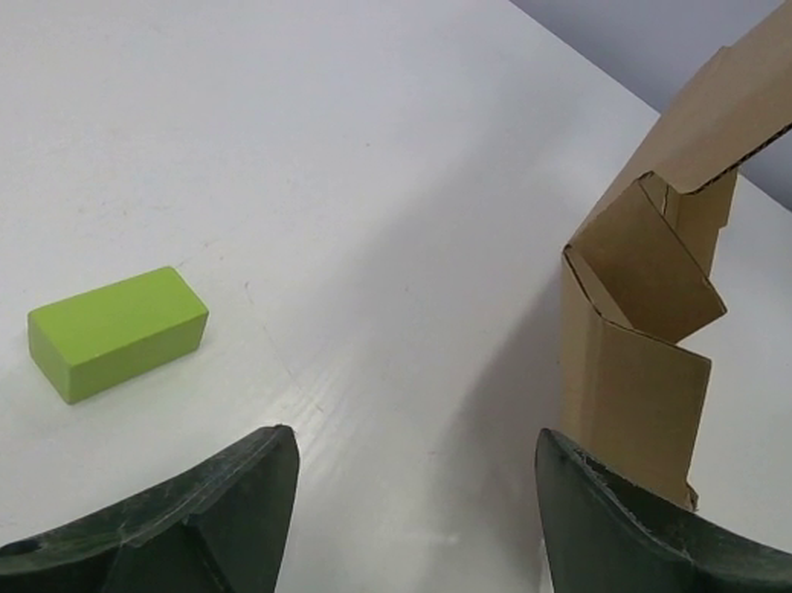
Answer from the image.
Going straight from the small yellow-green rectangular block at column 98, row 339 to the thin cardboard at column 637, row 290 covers 16.9 centimetres.
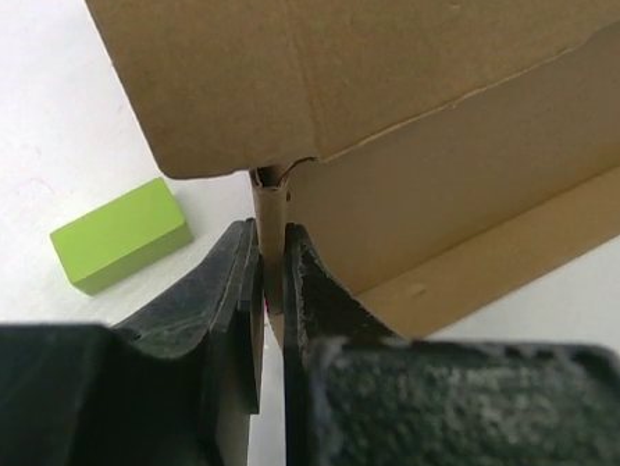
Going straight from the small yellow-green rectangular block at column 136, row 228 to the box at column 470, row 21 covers 16.0 centimetres.
